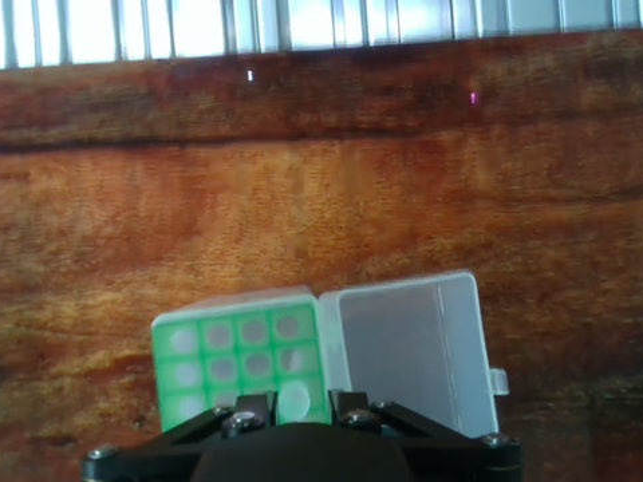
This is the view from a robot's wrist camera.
the spot at pixel column 500, row 237 depth from viewpoint: 44.5cm
the spot at pixel column 623, row 292 depth estimate: 44.7cm
measured depth of the spot at pixel column 614, row 169: 44.7cm
Euclidean the spot at pixel column 500, row 237–the spot at pixel column 614, row 169: 9.7cm
the spot at pixel column 182, row 284–the spot at pixel column 148, row 275 distance: 2.6cm
